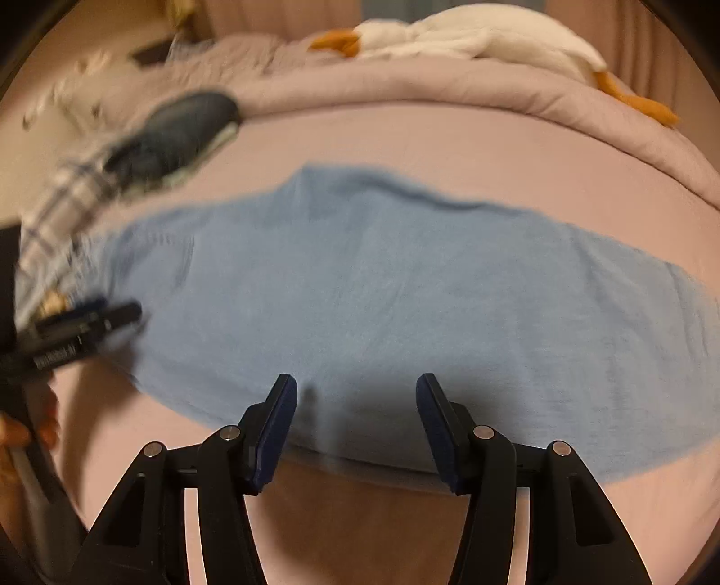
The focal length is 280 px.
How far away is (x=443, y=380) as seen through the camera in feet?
0.423

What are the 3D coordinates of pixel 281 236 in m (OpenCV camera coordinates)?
(-0.058, -0.054, 0.198)

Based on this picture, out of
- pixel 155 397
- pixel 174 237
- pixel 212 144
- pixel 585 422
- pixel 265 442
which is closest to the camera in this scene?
pixel 265 442

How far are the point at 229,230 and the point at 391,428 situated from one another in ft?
0.633

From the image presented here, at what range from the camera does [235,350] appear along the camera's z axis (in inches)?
6.21

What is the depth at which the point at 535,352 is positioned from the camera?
12.5cm

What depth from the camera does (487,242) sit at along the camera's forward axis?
160 millimetres

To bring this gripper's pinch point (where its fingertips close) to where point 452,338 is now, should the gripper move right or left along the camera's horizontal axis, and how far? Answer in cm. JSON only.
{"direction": "right", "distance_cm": 4.7}

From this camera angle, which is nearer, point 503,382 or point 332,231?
point 503,382

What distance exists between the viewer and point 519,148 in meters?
0.237

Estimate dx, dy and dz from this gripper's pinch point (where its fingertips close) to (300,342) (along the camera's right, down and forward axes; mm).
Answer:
(-34, -18, 22)

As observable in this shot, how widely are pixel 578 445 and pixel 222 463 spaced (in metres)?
0.153

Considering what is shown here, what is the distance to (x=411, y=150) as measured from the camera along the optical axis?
10.03 inches

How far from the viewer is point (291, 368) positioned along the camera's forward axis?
145 millimetres

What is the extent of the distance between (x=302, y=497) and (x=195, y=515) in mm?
70

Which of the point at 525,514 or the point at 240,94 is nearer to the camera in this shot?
the point at 525,514

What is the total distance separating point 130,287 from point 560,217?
38.0 centimetres

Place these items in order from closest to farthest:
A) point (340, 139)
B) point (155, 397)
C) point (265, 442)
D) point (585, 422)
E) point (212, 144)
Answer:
point (265, 442) → point (585, 422) → point (155, 397) → point (340, 139) → point (212, 144)

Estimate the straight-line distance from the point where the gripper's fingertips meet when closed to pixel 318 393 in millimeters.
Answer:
24

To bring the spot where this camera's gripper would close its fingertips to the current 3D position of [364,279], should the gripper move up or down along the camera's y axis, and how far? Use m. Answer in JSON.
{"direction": "up", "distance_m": 0.053}

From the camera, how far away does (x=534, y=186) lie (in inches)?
7.86

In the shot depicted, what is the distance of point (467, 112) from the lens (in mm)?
301

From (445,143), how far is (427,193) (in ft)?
0.436

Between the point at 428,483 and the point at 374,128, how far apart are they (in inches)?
14.31

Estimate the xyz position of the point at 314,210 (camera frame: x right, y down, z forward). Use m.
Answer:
(-0.032, -0.071, 0.192)

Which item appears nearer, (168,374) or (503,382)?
(503,382)

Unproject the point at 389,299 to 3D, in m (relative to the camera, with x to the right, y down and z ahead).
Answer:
(0.016, -0.005, 0.152)
